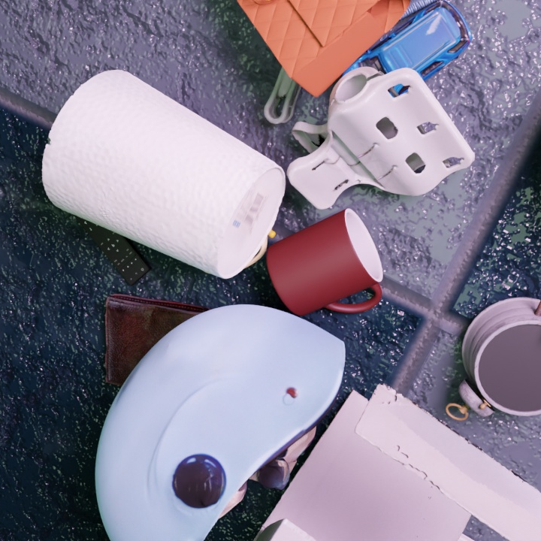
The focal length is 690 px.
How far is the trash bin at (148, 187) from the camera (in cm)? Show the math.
Endpoints: (53, 122), (275, 219)
Physical size ~ 20.6 cm
Size in the image = sqrt((275 - 53)**2 + (219 - 122)**2) = 242 px
Depth = focal length * physical size / size in the image = 690 * 20.6 / 242 = 58.7 cm
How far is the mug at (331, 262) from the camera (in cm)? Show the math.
Endpoints: (278, 295), (377, 248)
Physical size ~ 10.2 cm
Size in the image = sqrt((377 - 278)**2 + (295 - 248)**2) = 110 px
Depth = focal length * physical size / size in the image = 690 * 10.2 / 110 = 64.0 cm
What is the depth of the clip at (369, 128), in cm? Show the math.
Endpoints: (290, 163), (472, 162)
Physical size ~ 15.4 cm
Size in the image = sqrt((472 - 290)**2 + (163 - 162)**2) = 182 px
Depth = focal length * physical size / size in the image = 690 * 15.4 / 182 = 58.4 cm
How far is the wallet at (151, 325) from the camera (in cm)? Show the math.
Endpoints: (105, 309), (207, 309)
Physical size ~ 10.7 cm
Size in the image = 207 - 105 = 102 px
Depth = focal length * physical size / size in the image = 690 * 10.7 / 102 = 72.4 cm
